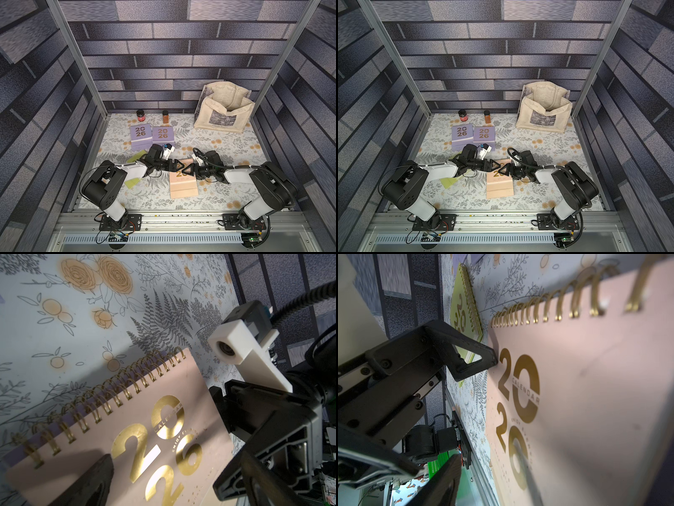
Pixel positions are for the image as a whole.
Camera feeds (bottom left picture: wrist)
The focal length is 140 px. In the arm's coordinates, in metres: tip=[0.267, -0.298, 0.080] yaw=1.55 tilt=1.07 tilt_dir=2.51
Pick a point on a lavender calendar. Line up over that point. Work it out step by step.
Lavender calendar: pixel (9, 458)
Spot straight below the gripper: (150, 455)
Gap right in the image ≈ -0.078 m
Gap up in the image ≈ 0.004 m
Image right, in the arm's axes = (cos(yaw), sin(yaw)) = (cos(1.55), sin(1.55)) = (0.021, 1.000)
Image up, in the arm's axes = (-sin(yaw), cos(yaw)) = (-1.000, 0.021)
Move = gap right × image right + gap up × image up = -0.078 × (0.021, 1.000) + 0.004 × (-1.000, 0.021) = (-0.006, -0.078) m
New position = tip + move = (0.267, -0.298) + (-0.006, -0.078) = (0.261, -0.376) m
Length of the move = √((-0.006)² + (-0.078)²) = 0.078 m
Lined up before the move (within 0.02 m)? 0.078 ≥ 0.02, so no
